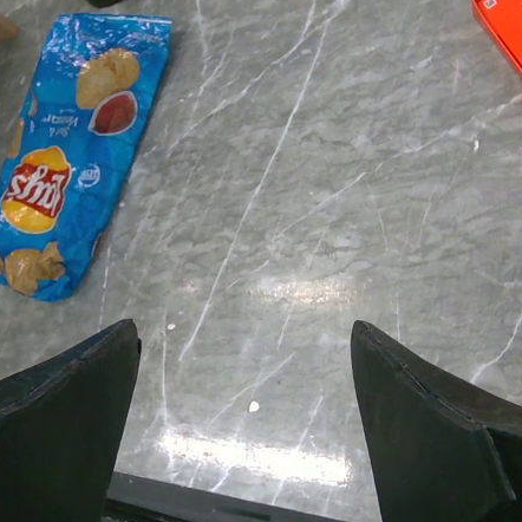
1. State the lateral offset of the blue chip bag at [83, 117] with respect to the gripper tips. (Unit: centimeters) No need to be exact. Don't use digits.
Left eighteen centimetres
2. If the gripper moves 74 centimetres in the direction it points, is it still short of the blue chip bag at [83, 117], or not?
No
